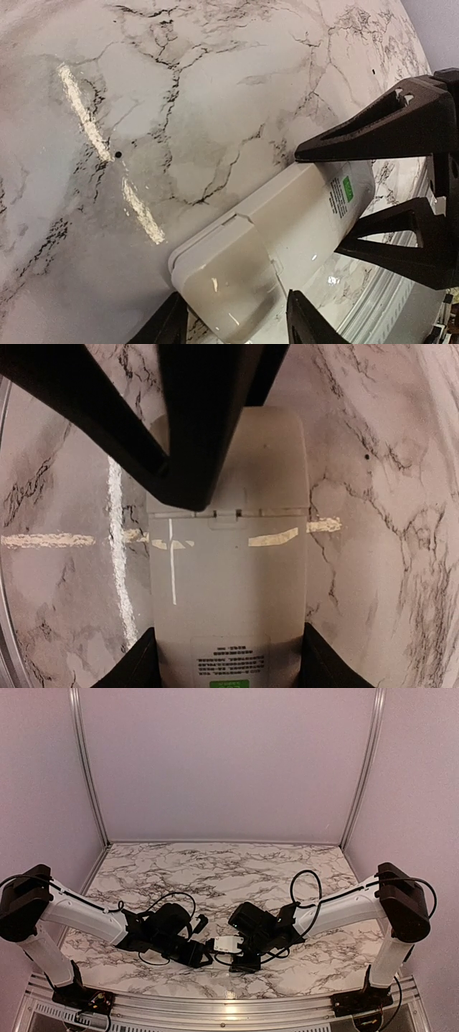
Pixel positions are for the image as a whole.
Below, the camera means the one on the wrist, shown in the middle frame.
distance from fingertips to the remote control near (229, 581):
3.3 cm
